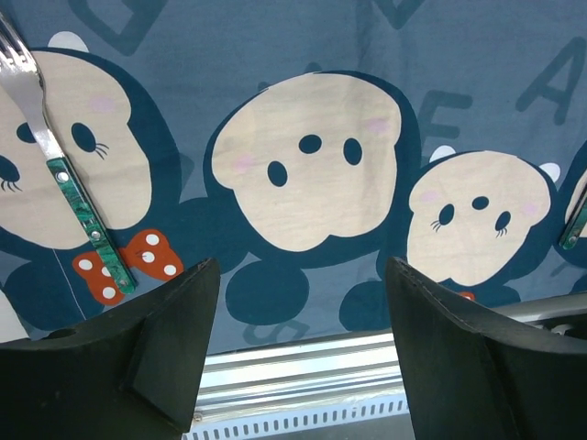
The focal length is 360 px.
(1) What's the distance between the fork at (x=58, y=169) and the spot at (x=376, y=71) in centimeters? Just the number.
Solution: 22.1
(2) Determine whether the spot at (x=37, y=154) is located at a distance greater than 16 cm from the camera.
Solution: Yes
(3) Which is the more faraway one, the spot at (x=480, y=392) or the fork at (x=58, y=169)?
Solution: fork at (x=58, y=169)
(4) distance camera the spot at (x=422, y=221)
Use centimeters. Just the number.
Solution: 30.1
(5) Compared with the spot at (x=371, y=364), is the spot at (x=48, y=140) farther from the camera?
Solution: No
